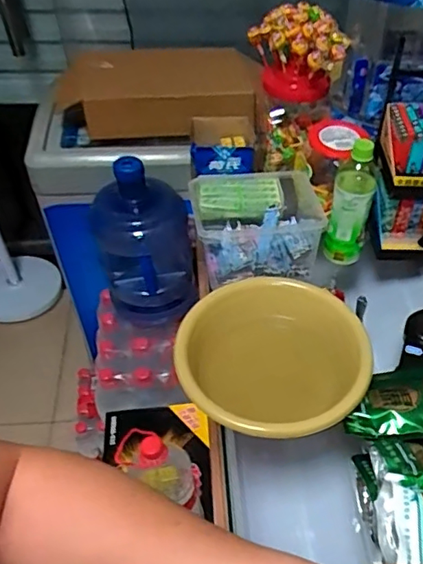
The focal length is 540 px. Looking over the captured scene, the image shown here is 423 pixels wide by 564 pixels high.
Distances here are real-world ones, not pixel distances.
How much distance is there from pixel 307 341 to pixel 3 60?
144.9 centimetres

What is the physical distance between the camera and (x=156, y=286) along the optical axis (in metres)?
1.20

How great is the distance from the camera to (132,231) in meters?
1.08

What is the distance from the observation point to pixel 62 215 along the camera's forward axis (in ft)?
4.16

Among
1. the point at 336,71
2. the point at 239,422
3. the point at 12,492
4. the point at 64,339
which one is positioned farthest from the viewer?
the point at 64,339

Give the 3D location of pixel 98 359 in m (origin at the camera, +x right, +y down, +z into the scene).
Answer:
(-0.253, 0.182, 1.250)

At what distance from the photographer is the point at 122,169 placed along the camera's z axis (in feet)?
3.52

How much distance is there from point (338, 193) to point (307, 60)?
244mm

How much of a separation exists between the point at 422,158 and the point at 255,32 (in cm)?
36.3

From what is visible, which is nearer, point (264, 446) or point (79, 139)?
point (264, 446)

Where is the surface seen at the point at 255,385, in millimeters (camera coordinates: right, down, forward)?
(63, 150, 756)

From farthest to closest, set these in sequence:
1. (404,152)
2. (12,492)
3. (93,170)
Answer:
1. (93,170)
2. (404,152)
3. (12,492)

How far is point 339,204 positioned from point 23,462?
0.63 m

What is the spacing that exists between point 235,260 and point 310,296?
0.569 ft

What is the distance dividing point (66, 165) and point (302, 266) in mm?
593

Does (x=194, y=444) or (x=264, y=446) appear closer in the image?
(x=264, y=446)

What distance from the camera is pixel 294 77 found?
3.202 feet

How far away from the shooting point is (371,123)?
39.03 inches

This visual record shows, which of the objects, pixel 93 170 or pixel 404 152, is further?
pixel 93 170

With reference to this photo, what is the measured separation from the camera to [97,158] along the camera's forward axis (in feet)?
3.98

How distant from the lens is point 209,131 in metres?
1.15

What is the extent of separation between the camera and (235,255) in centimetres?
88.9

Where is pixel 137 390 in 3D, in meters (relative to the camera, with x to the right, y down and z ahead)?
(-0.159, 0.240, 1.179)
